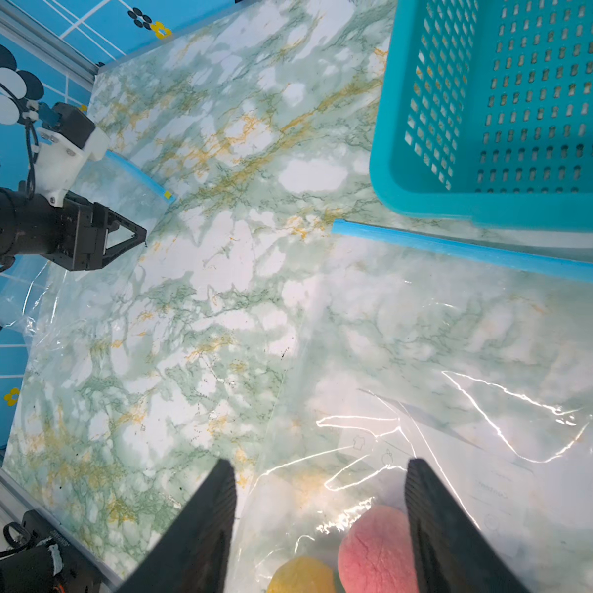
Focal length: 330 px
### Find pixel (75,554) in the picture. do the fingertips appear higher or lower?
higher

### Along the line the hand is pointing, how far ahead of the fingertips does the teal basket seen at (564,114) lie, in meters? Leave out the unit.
0.215

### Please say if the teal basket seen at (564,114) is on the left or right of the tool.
right

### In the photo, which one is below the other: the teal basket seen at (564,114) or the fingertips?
the fingertips

